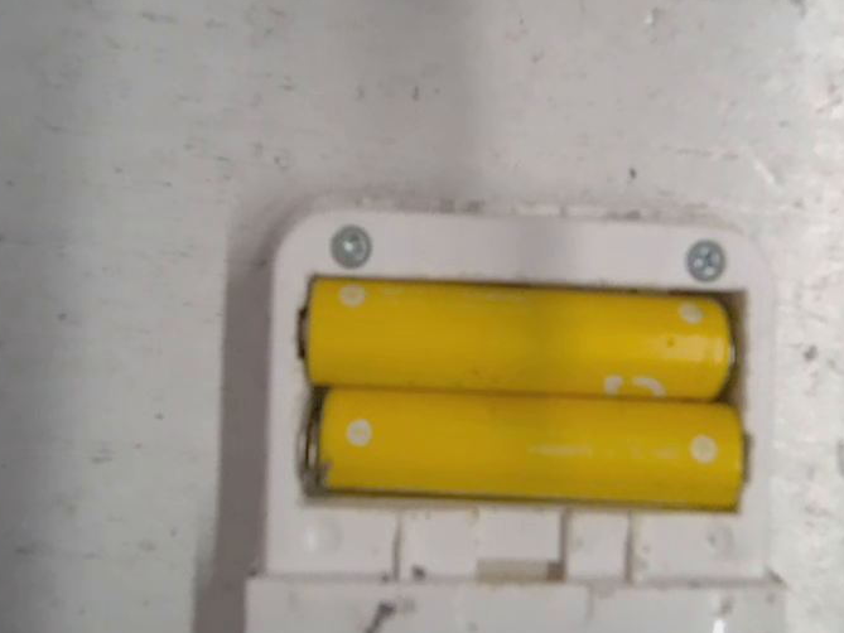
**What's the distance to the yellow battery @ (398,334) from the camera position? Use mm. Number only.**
81

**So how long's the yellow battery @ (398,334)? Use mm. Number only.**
41

